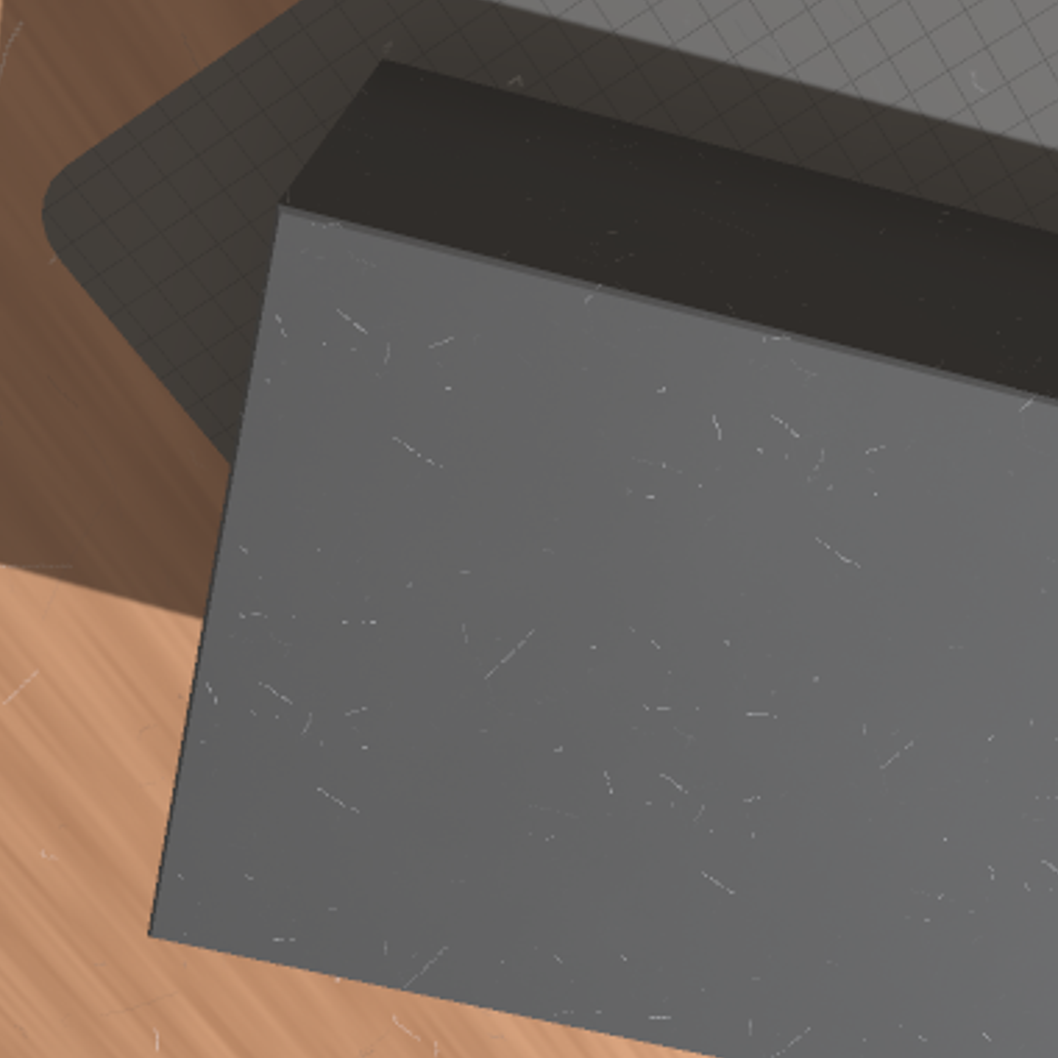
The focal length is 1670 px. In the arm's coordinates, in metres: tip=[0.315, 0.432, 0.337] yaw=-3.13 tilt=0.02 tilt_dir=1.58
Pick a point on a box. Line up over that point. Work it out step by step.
Box: at (842, 625)
Spot straight below the gripper: (543, 54)
Offset right in the picture ≈ 0.051 m
Offset up in the picture ≈ -0.065 m
Picture right, in the arm's axes = (cos(yaw), sin(yaw)) = (cos(-3.13), sin(-3.13)) = (-1.000, -0.012)
Picture up, in the arm's axes = (-sin(yaw), cos(yaw)) = (0.012, -1.000)
Move = offset right × picture right + offset up × picture up = 0.051 × (-1.000, -0.012) + (-0.065) × (0.012, -1.000) = (-0.052, 0.064) m
New position = tip + move = (0.315, 0.432) + (-0.052, 0.064) = (0.263, 0.496) m
Length of the move = √((-0.052)² + 0.064²) = 0.082 m
Lined up before moving (within 0.02 m)? 0.082 ≥ 0.02, so no
